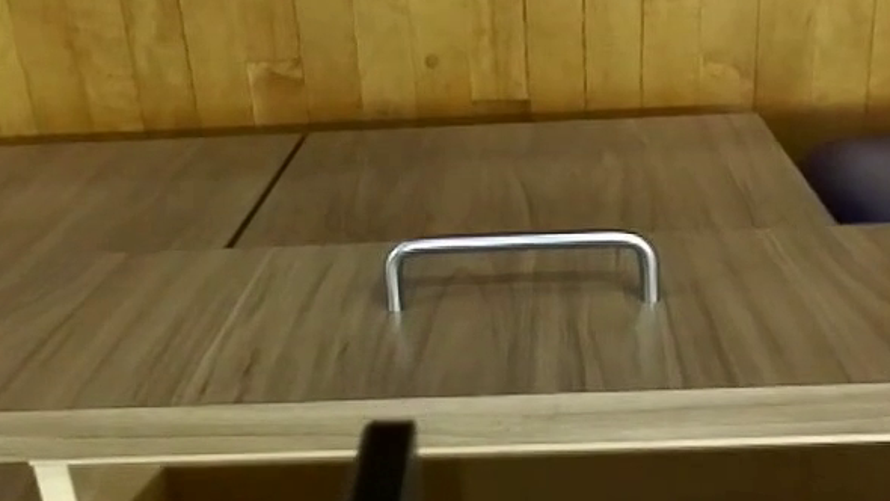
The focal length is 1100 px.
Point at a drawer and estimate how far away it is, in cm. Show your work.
Position in the image: (635, 171)
Edge pixels: (273, 188), (796, 169)
Size in the image = √((796 - 273)² + (188 - 169)²) = 523 px
Actual size ≈ 43.1 cm
Depth = focal length · actual size / size in the image = 1100 · 43.1 / 523 = 90.7 cm
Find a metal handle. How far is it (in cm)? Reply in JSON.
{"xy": [575, 239], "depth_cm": 43.4}
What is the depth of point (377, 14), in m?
1.11
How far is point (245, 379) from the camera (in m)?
0.40
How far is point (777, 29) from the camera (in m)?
1.11
